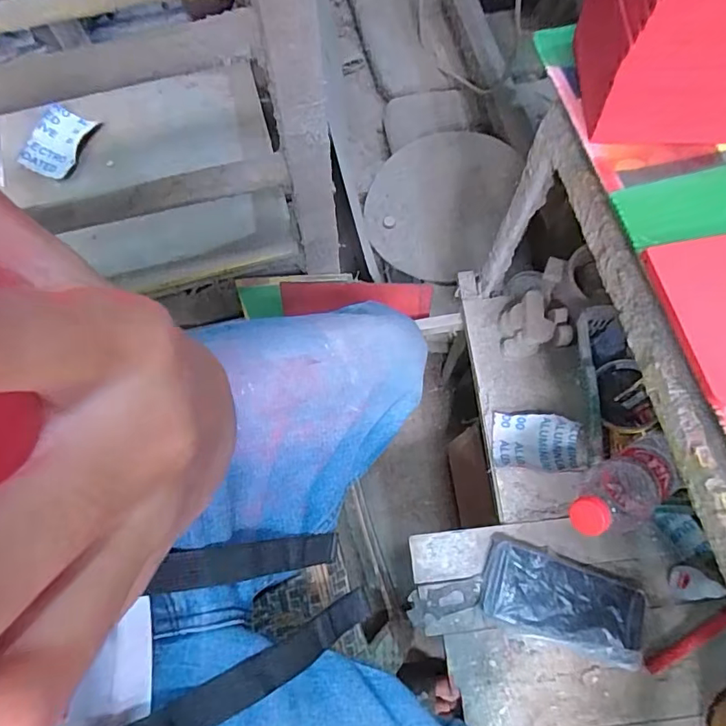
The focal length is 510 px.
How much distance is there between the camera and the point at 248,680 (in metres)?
0.324

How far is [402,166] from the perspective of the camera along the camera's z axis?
1039mm

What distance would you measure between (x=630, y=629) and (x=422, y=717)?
0.939 feet

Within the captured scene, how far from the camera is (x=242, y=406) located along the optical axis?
0.374 meters

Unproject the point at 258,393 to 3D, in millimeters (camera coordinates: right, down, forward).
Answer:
(-78, 22, 381)

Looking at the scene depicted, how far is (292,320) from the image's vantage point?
1.443 ft

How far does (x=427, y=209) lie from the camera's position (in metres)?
1.008

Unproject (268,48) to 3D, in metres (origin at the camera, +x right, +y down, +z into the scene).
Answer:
(-0.071, -0.236, 0.385)

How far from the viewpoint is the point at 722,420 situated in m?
0.303

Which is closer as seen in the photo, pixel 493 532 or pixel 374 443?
pixel 374 443

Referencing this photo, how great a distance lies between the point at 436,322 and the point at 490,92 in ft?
2.034

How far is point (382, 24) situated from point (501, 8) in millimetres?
292

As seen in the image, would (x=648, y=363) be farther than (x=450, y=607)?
No

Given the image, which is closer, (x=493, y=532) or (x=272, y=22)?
(x=272, y=22)

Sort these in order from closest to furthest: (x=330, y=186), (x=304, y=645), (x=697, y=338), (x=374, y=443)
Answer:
(x=697, y=338) → (x=304, y=645) → (x=374, y=443) → (x=330, y=186)

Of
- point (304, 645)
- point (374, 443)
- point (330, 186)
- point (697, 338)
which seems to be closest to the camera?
point (697, 338)

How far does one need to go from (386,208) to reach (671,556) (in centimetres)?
75.1

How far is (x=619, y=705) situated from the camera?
0.531 meters

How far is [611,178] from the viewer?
37.3cm

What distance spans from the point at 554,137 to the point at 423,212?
57.0 cm

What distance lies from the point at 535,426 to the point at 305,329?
339 mm

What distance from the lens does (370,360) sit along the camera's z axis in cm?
43.2

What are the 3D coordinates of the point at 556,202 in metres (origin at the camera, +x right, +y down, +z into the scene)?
(0.354, -0.293, 0.939)
